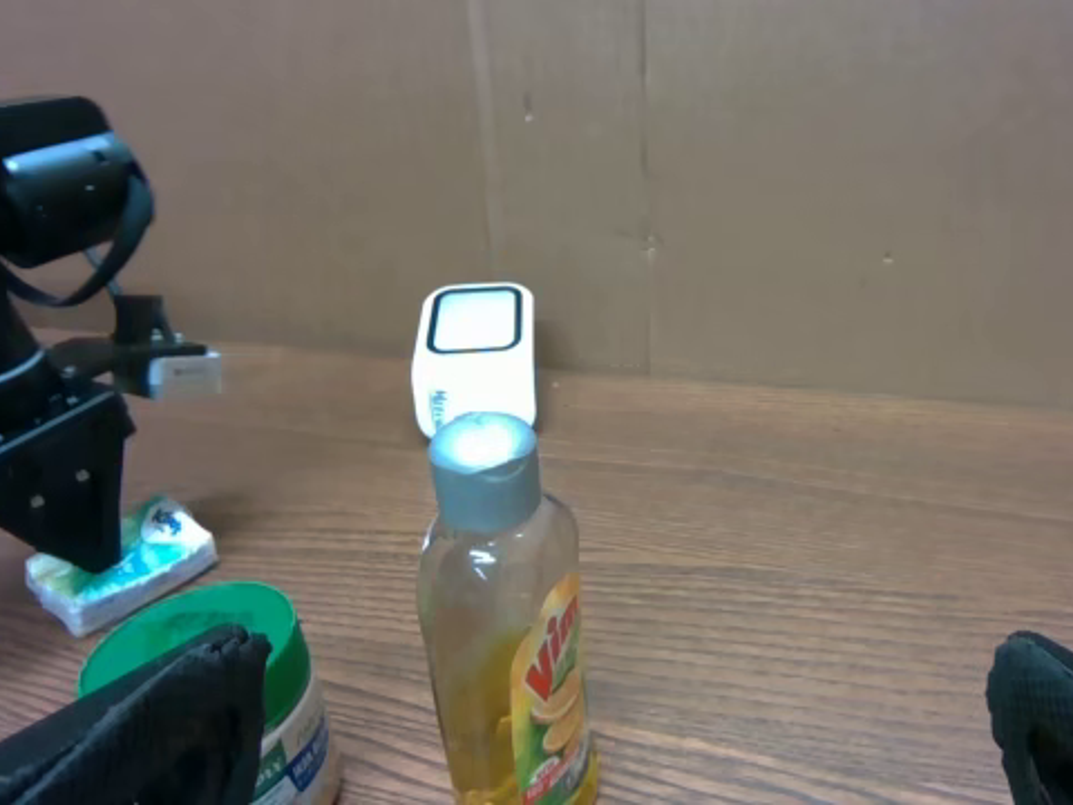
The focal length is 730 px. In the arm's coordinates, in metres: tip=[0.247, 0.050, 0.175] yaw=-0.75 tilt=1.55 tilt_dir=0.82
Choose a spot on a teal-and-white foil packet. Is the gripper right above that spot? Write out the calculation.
Teal-and-white foil packet: at (92, 600)
Going straight down, the gripper lands: below the picture
Error right in the picture ≈ -0.281 m
Error up in the picture ≈ 0.211 m
Picture right, in the arm's axes = (cos(yaw), sin(yaw)) = (cos(-0.75), sin(-0.75)) = (0.732, -0.682)
Picture up, in the arm's axes = (-sin(yaw), cos(yaw)) = (0.682, 0.732)
Move = error right * picture right + error up * picture up = -0.281 * (0.732, -0.682) + 0.211 * (0.682, 0.732) = (-0.062, 0.346) m
New position = tip + move = (0.247, 0.050) + (-0.062, 0.346) = (0.185, 0.396) m
Length of the move = sqrt((-0.062)^2 + 0.346^2) = 0.352 m
Lined up (within 0.02 m)? 0.352 >= 0.02, so no
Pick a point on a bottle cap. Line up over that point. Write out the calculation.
Bottle cap: at (483, 443)
Going straight down, the gripper lands: below the picture
Error right in the picture ≈ -0.046 m
Error up in the picture ≈ 0.110 m
Picture right, in the arm's axes = (cos(yaw), sin(yaw)) = (cos(-0.75), sin(-0.75)) = (0.732, -0.682)
Picture up, in the arm's axes = (-sin(yaw), cos(yaw)) = (0.682, 0.732)
Move = error right * picture right + error up * picture up = -0.046 * (0.732, -0.682) + 0.110 * (0.682, 0.732) = (0.041, 0.112) m
New position = tip + move = (0.247, 0.050) + (0.041, 0.112) = (0.288, 0.162) m
Length of the move = sqrt(0.041^2 + 0.112^2) = 0.119 m
Lined up to begin with (within 0.02 m)? 0.119 >= 0.02, so no
